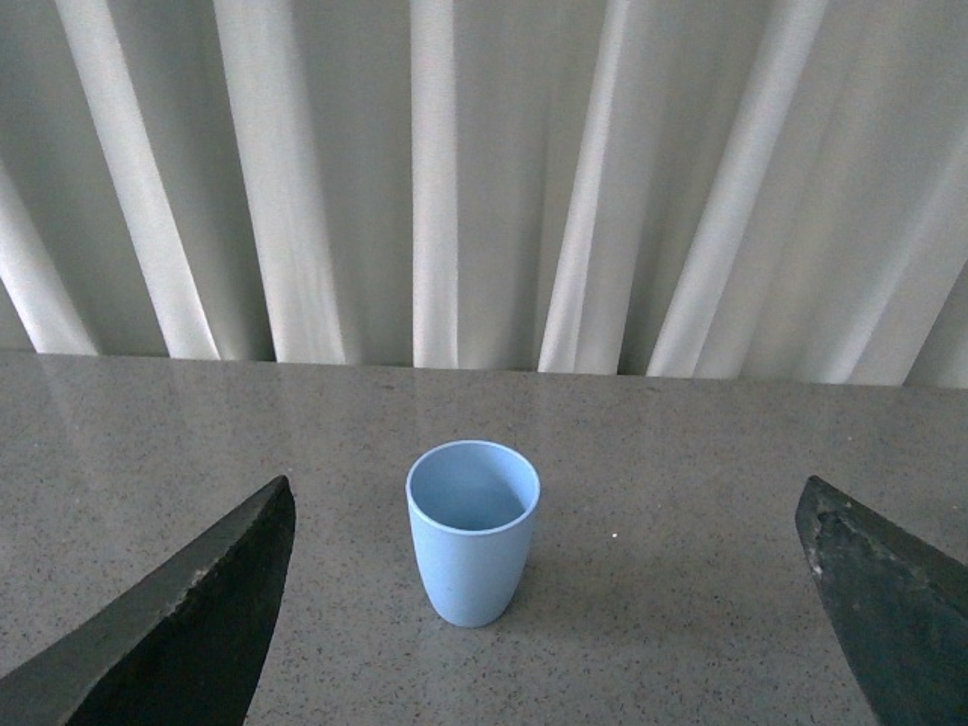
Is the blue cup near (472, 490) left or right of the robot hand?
left

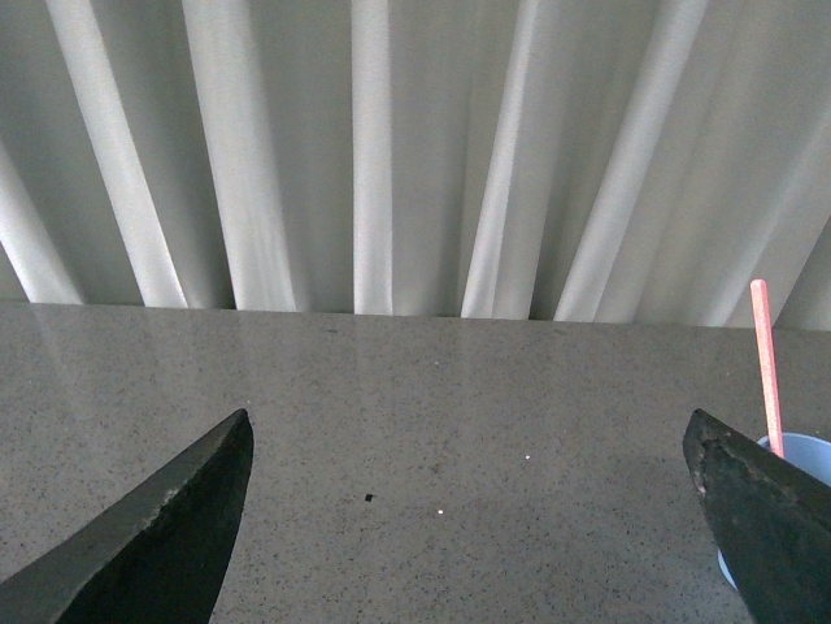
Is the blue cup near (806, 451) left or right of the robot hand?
right

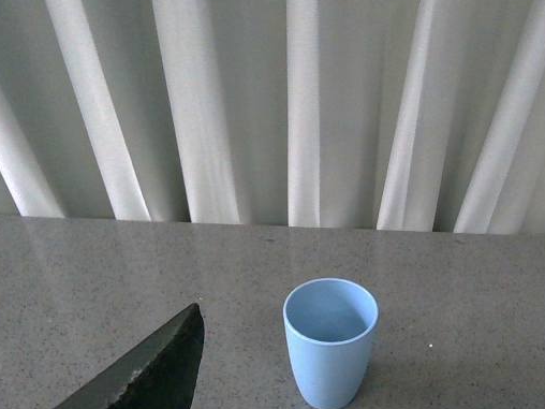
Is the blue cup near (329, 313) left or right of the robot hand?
left

